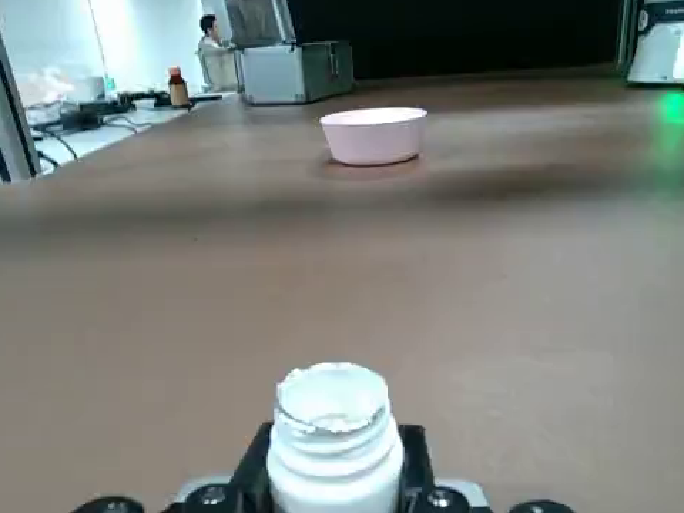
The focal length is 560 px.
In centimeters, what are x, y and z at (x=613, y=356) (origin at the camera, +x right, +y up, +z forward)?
(11.4, -4.2, 22.5)

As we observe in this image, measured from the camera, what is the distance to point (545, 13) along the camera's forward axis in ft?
5.250

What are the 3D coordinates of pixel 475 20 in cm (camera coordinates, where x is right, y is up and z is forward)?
(39.2, 69.2, 161.8)

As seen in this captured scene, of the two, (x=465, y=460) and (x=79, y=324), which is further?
(x=79, y=324)

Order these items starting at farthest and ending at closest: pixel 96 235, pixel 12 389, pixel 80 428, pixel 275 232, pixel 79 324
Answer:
1. pixel 96 235
2. pixel 275 232
3. pixel 79 324
4. pixel 12 389
5. pixel 80 428

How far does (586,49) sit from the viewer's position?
163.1cm

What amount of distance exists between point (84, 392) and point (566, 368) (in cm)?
20.4

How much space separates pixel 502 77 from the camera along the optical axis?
4.644 ft

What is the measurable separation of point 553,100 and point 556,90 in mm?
175

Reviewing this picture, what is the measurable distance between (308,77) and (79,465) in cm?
111.8

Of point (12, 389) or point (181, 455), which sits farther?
point (12, 389)

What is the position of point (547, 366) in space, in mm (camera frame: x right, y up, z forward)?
(85, -46, 223)

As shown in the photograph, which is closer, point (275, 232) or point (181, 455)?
point (181, 455)

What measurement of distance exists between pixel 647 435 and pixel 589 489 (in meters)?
0.036

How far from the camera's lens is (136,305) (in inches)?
12.70

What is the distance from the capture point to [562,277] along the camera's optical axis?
0.989ft

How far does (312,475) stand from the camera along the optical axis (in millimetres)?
118

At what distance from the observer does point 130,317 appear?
12.17 inches

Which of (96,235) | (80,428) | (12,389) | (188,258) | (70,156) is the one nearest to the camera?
(80,428)

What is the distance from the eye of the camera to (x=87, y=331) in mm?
297

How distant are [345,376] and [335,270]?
209 mm

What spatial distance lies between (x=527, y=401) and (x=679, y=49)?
1042 millimetres

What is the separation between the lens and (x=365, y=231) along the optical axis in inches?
15.82
